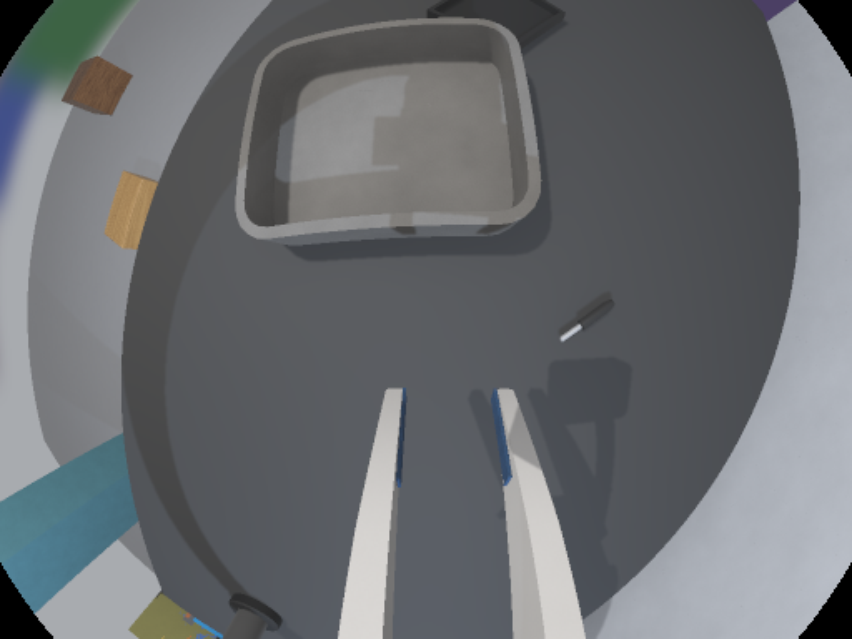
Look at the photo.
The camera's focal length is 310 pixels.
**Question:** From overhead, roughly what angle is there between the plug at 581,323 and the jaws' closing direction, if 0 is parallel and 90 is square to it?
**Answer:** 34°

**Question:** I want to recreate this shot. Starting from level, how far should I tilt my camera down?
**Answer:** 82°

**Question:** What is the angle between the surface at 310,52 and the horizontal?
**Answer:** 90°

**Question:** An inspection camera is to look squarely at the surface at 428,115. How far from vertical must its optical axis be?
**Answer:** 0°

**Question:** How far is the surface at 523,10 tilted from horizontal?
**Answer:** 0°

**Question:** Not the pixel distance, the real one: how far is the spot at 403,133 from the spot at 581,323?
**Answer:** 179 mm

